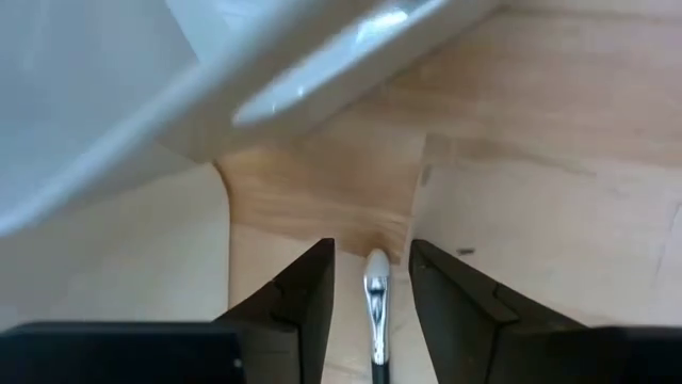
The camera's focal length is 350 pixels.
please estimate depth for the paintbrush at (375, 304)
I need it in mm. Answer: 120
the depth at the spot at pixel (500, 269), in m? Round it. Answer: 0.11
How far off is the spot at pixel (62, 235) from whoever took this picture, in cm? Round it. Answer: 15
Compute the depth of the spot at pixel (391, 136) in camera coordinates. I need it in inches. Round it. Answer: 4
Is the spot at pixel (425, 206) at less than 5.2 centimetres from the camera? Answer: No.
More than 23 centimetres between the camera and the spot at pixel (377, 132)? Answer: No.
